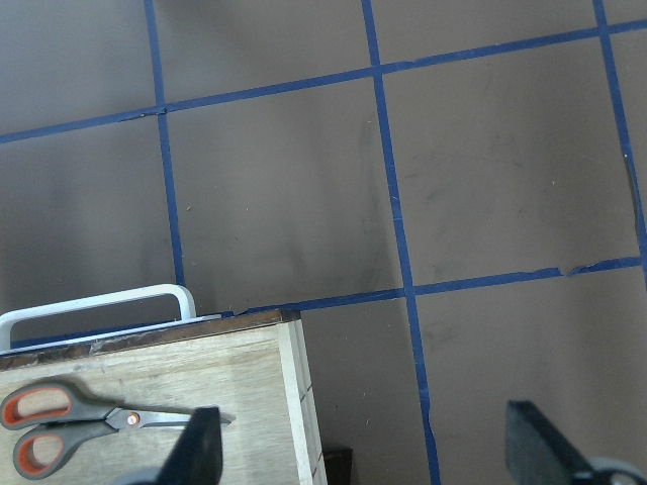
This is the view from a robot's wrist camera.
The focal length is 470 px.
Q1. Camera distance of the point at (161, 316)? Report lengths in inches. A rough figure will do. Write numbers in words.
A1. twenty inches

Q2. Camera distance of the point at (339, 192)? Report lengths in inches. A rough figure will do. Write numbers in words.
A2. twenty inches

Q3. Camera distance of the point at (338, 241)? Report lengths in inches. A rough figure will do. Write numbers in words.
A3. twenty inches

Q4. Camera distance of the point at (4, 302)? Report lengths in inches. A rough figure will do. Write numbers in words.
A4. twenty-one inches

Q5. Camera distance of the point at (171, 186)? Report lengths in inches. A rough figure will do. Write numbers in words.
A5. twenty inches

